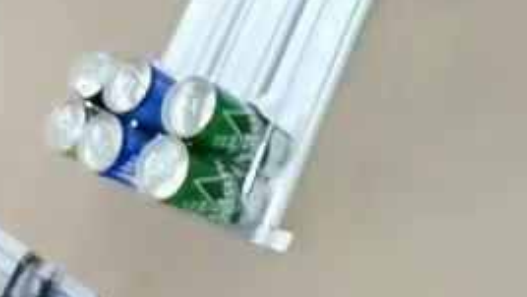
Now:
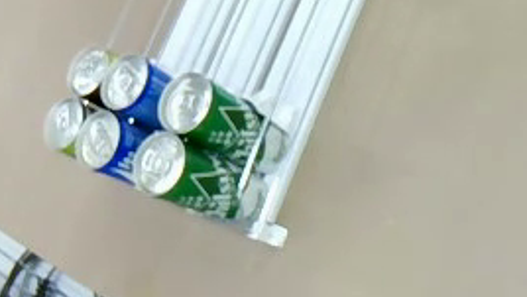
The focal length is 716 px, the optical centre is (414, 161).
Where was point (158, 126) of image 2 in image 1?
[161, 130]
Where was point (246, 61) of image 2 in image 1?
[251, 65]
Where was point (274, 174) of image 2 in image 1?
[279, 178]
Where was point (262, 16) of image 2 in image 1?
[268, 18]
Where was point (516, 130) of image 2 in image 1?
[523, 136]
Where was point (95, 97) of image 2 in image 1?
[98, 99]
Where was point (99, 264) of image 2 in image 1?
[101, 267]
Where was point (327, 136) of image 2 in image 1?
[332, 140]
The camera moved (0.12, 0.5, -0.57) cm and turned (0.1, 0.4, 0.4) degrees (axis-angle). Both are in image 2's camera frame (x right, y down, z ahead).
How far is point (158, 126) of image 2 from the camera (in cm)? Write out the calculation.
Match in image 1: (161, 130)
Lens distortion: too large to triangulate
Depth: about 60.0 cm
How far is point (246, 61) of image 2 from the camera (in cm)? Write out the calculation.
Match in image 1: (251, 65)
Lens distortion: small
Without the rotation = (251, 65) rotated by (-0.1, -0.4, -0.4) degrees = (245, 67)
Shift in y = 67 - 61 = 6 px, too small to triangulate
Depth: about 70.5 cm
